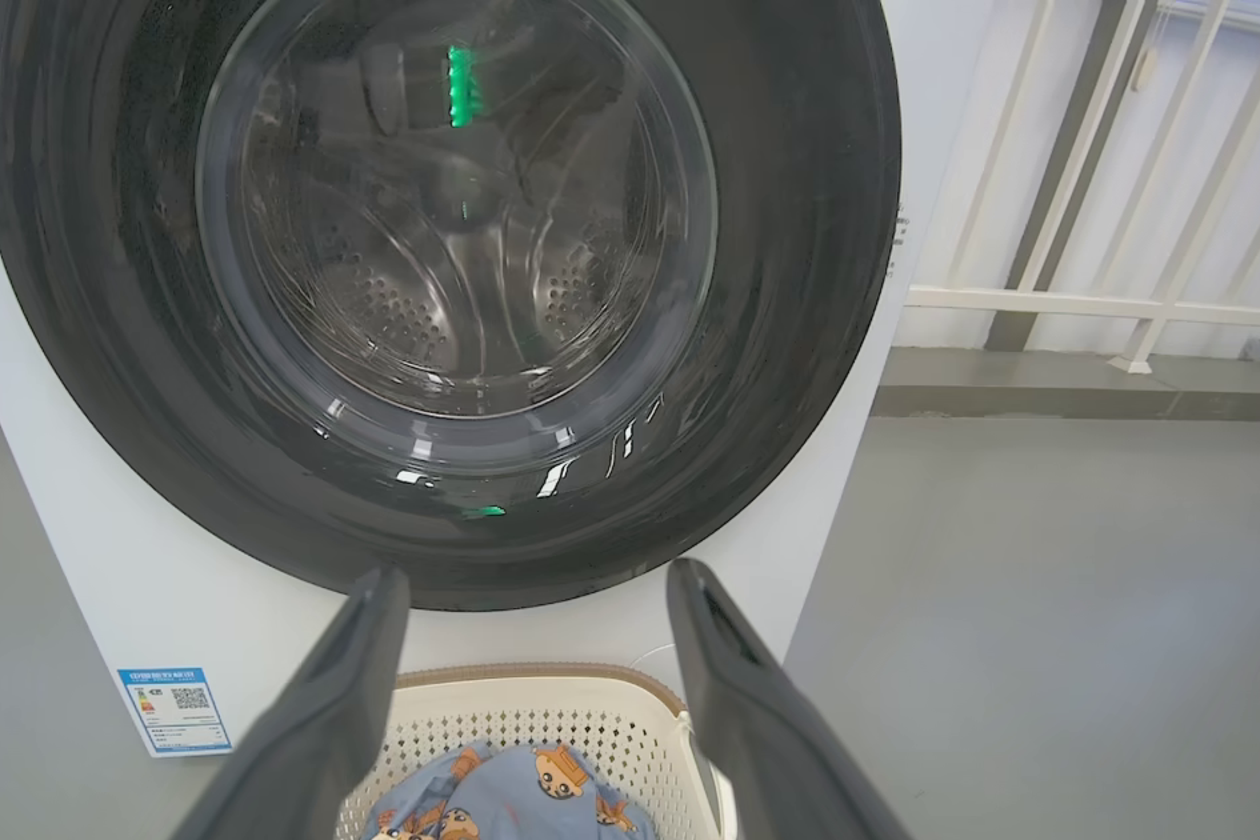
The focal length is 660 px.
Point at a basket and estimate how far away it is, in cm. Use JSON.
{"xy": [558, 707], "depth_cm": 55.2}
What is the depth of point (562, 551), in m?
0.454
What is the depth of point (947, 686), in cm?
72.4
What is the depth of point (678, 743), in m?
0.502
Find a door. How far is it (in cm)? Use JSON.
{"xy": [450, 279], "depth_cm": 43.9}
